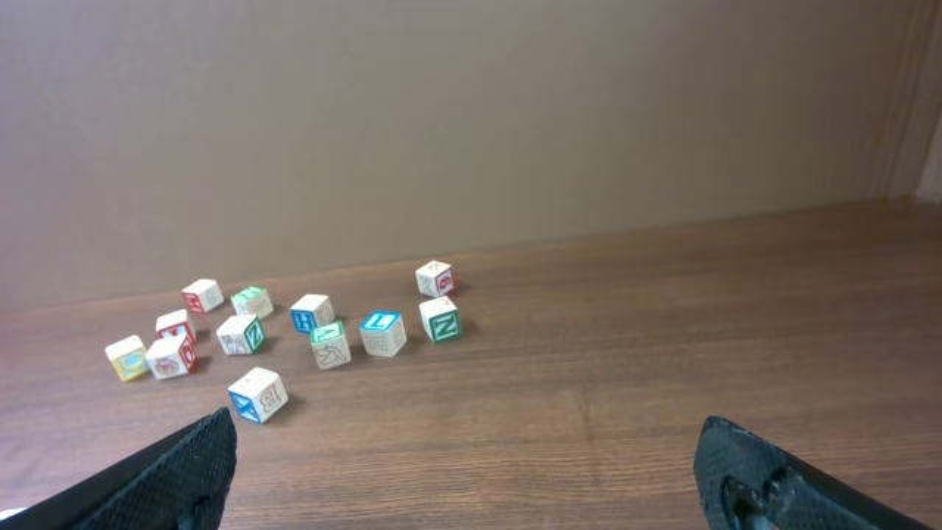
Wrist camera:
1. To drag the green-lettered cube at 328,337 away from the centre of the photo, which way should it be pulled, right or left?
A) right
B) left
B
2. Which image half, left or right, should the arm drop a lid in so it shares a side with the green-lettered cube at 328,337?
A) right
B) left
B
